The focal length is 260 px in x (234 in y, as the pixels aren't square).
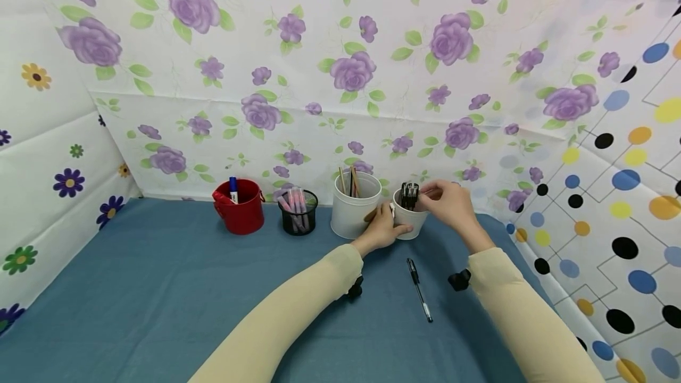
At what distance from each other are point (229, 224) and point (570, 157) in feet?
2.499

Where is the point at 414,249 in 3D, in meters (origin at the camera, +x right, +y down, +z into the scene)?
(0.176, 0.154, 0.637)

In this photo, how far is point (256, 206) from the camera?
1.975ft

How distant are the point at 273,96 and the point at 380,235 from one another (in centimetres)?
38.4

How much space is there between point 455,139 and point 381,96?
21.5cm

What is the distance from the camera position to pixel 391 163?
25.64 inches

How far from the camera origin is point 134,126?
548 millimetres

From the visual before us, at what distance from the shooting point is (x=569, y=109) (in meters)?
0.541

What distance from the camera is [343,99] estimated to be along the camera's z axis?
1.799 ft

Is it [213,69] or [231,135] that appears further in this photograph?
[231,135]

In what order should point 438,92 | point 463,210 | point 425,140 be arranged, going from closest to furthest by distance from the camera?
point 463,210
point 438,92
point 425,140

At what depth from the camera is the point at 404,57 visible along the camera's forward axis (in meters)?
0.499

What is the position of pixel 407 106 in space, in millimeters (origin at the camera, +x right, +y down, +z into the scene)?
(138, -203, 559)

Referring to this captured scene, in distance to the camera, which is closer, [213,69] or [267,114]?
[213,69]

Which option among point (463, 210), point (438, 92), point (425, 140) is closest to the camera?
point (463, 210)

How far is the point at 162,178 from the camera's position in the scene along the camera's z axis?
0.641m

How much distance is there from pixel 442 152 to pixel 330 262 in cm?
40.2

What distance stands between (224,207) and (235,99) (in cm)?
25.1

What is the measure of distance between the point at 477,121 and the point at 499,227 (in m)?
0.356

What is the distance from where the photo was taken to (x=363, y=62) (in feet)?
1.658

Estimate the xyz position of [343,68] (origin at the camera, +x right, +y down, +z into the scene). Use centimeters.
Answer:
(0.3, -26.9, 51.0)

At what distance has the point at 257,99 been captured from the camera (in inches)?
21.24
